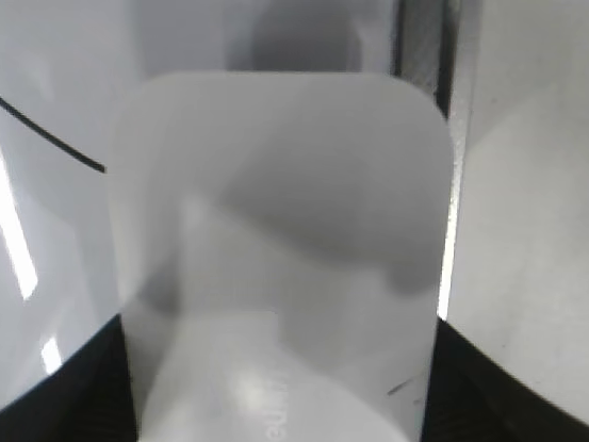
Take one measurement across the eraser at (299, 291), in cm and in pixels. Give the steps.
Real size ≈ 5.7 cm
Edge pixels: (123, 291), (437, 291)
Size in pixels = 437 - 123 = 314 px
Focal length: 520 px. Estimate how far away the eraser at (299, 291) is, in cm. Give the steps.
Distance = focal length · real size / size in pixels = 520 · 5.7 / 314 = 9.4 cm
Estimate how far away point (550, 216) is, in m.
0.150
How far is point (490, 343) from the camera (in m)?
0.173
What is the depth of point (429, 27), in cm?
12.1
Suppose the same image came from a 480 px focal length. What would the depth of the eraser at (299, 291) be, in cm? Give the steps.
Distance = focal length · real size / size in pixels = 480 · 5.7 / 314 = 8.7 cm
